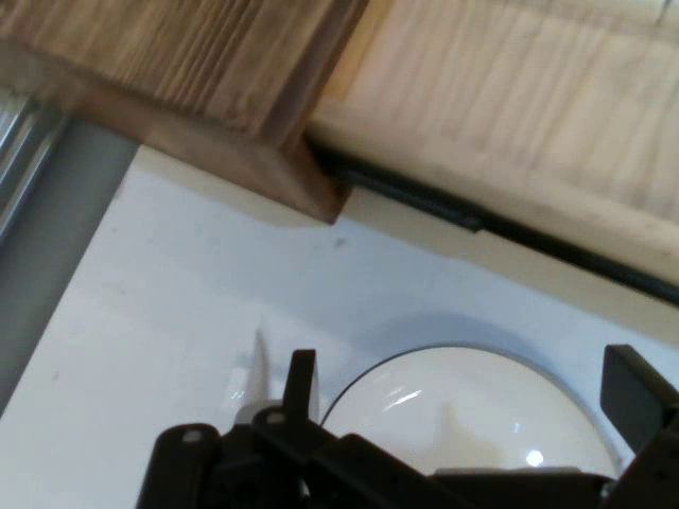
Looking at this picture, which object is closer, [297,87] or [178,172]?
[297,87]

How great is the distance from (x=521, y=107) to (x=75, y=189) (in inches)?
16.57

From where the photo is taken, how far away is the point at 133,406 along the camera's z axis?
1.489ft

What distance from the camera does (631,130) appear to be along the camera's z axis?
417mm

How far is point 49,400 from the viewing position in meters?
0.467

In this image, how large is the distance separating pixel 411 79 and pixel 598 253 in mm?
185

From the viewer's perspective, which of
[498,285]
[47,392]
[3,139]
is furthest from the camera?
[3,139]

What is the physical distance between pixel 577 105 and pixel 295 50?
198 mm

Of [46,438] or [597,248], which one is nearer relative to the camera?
[597,248]

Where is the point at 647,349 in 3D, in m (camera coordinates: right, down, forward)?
(0.191, 0.059, 0.402)

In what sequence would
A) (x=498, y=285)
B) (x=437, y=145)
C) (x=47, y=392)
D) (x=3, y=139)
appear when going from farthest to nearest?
1. (x=3, y=139)
2. (x=47, y=392)
3. (x=498, y=285)
4. (x=437, y=145)

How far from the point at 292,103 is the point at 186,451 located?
0.827ft

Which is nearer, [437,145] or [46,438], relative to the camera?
[437,145]

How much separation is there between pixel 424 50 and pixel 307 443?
391mm

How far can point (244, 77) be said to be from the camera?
0.348m

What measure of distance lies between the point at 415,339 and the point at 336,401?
0.073 m

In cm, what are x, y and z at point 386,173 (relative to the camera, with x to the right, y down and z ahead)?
(2.8, -4.9, 38.6)

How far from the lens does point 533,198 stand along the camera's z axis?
12.88 inches

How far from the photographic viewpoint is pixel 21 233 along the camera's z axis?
2.037 feet

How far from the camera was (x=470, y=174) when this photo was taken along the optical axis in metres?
0.336

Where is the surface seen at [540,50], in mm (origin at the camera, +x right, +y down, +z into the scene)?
(137, -139, 442)

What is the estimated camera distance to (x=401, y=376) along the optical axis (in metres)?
0.401

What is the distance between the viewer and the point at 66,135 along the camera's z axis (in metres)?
0.614
